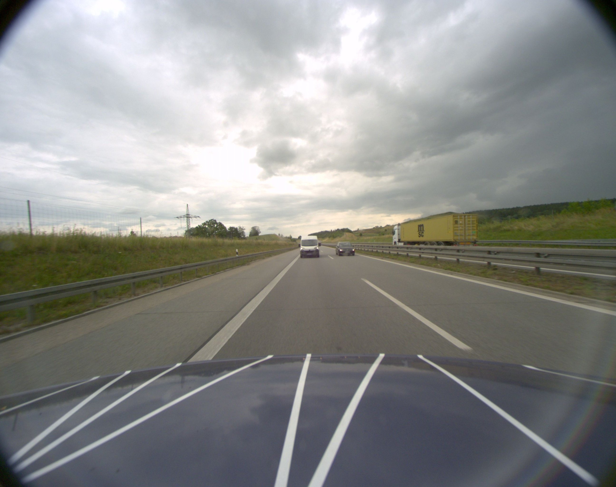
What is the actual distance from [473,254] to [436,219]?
1472 centimetres

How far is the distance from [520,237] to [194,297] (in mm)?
33910

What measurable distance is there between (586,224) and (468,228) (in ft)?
40.9

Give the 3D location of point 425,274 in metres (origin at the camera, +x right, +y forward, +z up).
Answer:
(5.58, 10.37, -1.35)

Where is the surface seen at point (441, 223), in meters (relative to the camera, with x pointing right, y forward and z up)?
(14.03, 23.00, 2.43)

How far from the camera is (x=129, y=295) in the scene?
281 inches

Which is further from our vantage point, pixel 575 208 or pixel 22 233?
pixel 575 208

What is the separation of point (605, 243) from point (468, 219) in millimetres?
9328

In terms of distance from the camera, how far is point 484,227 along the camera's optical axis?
61.9 feet

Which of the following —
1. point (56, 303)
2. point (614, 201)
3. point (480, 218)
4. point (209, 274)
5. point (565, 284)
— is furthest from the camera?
point (614, 201)

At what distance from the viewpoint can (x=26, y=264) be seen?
6625 mm

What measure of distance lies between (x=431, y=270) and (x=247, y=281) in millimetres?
9532

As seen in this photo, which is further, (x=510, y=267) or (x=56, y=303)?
(x=510, y=267)

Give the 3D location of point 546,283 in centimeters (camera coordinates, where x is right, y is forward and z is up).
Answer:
(745, 681, -119)

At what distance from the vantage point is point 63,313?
5514 mm

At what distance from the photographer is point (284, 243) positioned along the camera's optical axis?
7511 cm

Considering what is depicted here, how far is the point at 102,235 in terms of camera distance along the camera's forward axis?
10.7 m

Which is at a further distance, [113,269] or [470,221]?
[470,221]

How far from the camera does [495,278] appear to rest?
27.2 ft

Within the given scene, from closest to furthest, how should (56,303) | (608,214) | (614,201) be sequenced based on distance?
(56,303) → (608,214) → (614,201)

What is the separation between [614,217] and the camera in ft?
63.2

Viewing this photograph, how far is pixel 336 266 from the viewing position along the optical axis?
14704 millimetres

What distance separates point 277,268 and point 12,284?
10765 mm
